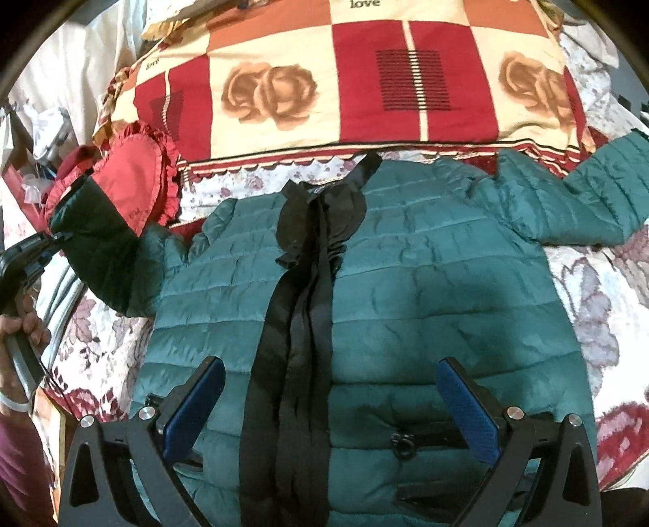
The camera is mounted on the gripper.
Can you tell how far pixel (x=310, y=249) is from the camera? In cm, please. 25.2cm
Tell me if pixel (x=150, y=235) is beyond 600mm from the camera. No
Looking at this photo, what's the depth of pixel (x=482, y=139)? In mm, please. 305mm
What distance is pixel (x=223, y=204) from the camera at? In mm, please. 390mm
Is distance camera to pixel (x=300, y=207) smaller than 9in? No
